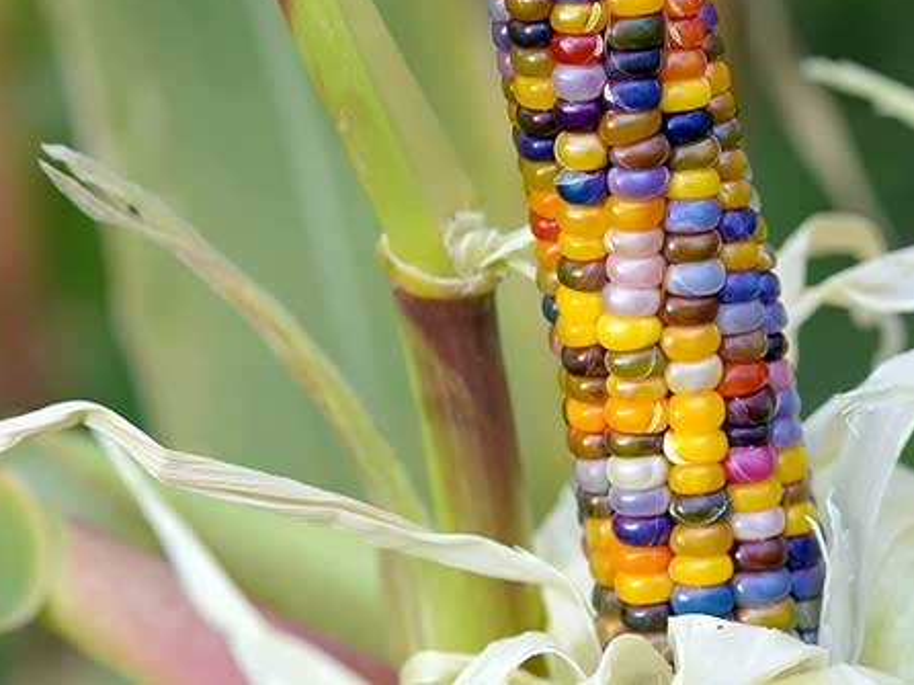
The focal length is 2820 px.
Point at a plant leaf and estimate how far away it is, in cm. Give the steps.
Pixel: (251, 306)
Opposite edges: (50, 146), (423, 511)
Apparent span = √((423 − 50)² + (511 − 146)²) = 522 px
Actual span ≈ 7.4 cm
Depth = focal length × actual span / apparent span = 2820 × 7.4 / 522 = 40.0 cm
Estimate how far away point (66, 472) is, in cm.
50.9
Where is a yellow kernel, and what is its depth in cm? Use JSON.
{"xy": [628, 331], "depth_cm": 37.2}
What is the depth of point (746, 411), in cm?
37.9
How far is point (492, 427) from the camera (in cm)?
39.5
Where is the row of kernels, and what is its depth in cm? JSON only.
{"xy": [638, 257], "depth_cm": 37.0}
